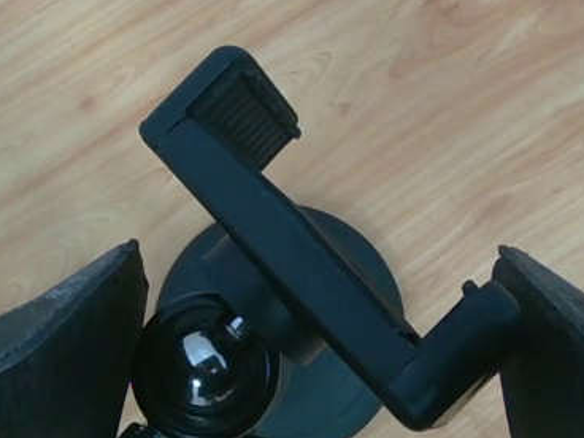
[request] The spot at pixel <429, 351> is how far from the camera, in mm?
[reply] 104 millimeters
[request] Let me check the distance from the spot at pixel <245, 137> to the spot at pixel <519, 345>. (in mm)
[reply] 65 millimeters
[request] Can you tell if the spot at pixel <43, 316> is closer to the camera than the spot at pixel <245, 137>?
[reply] yes
